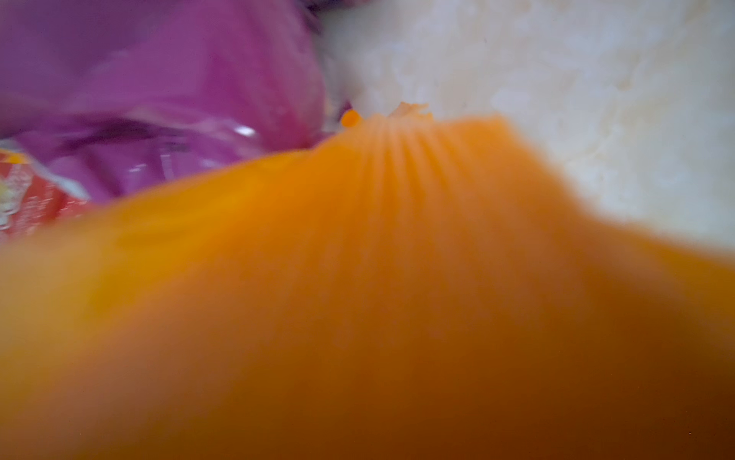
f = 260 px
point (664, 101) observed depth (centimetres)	13.5
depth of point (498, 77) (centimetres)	15.3
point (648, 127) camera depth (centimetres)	13.9
